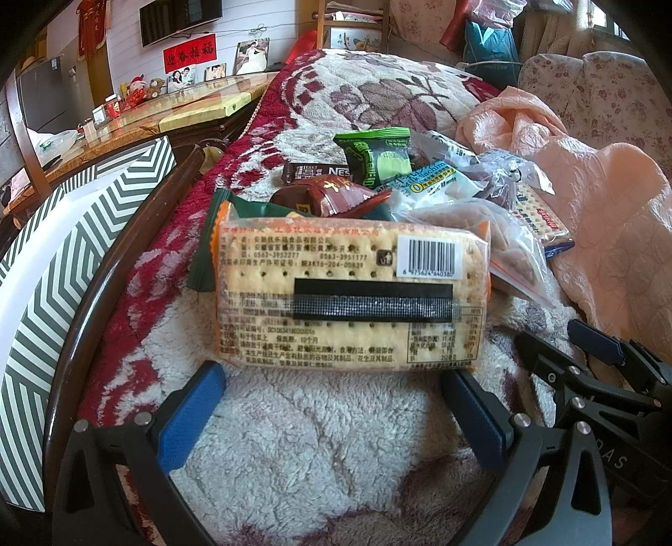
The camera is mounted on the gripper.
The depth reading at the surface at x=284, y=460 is eight centimetres.
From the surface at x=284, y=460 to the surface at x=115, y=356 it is twelve centimetres.
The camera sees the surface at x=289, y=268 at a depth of nine centimetres.
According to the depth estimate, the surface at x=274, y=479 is eight centimetres from the camera.
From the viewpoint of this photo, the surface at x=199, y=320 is twelve centimetres away.
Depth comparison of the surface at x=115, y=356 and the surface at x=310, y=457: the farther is the surface at x=115, y=356.
